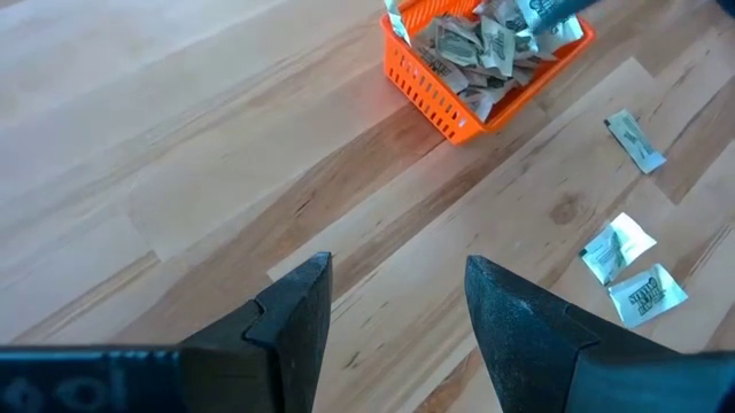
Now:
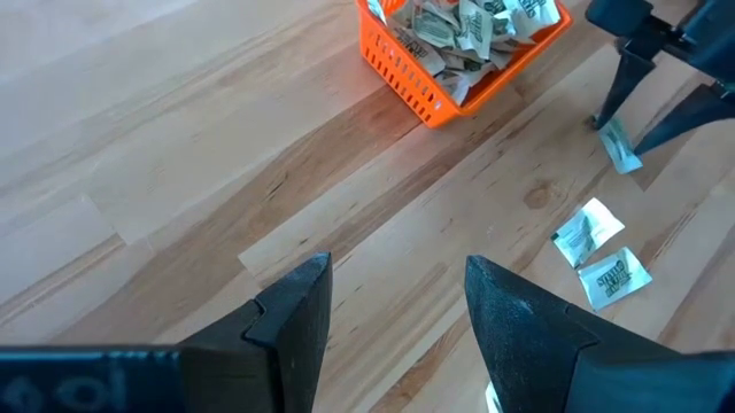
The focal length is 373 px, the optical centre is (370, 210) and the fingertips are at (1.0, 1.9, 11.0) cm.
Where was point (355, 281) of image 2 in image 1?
[380, 297]
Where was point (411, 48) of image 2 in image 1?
[434, 67]
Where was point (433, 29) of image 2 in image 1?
[456, 48]
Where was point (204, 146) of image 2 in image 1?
[235, 165]
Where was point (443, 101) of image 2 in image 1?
[467, 118]
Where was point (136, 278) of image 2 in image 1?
[170, 293]
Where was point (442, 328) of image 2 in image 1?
[470, 345]
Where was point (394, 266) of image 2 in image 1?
[420, 282]
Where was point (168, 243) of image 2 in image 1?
[200, 260]
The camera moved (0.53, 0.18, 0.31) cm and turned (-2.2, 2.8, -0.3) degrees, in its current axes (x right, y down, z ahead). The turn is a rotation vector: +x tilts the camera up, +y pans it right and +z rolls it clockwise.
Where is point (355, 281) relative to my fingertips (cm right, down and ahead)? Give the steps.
Same point in image 1: (380, 297)
Lens distortion: small
Without the rotation = (380, 297) rotated by (2.2, -2.8, 0.3) degrees = (361, 282)
Disparity in x = 361 - 355 = 6 px, too small to triangulate
Depth ≈ 26.1 cm
Right of the camera = (x - centre x) × depth / focal length = (355 - 370) × 26.1 / 373 = -1.0 cm
Down from the camera = (y - centre y) × depth / focal length = (281 - 210) × 26.1 / 373 = 5.0 cm
From the fingertips = (right, down, depth) - fingertips = (-1.0, 5.0, 26.1) - (1.0, 1.9, 11.0) = (-2.0, 3.1, 15.1) cm
Between the fingers? no
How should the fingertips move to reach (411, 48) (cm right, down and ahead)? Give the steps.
Same point in image 1: (434, 67)
Lens distortion: small
Without the rotation = (434, 67) rotated by (2.2, -2.8, 0.3) degrees = (417, 52)
Disparity in x = 417 - 411 = 6 px, too small to triangulate
Depth ≈ 28.1 cm
Right of the camera = (x - centre x) × depth / focal length = (411 - 370) × 28.1 / 373 = 3.1 cm
Down from the camera = (y - centre y) × depth / focal length = (48 - 210) × 28.1 / 373 = -12.2 cm
From the fingertips = (right, down, depth) - fingertips = (3.1, -12.2, 28.1) - (1.0, 1.9, 11.0) = (2.1, -14.1, 17.1) cm
Between the fingers? no
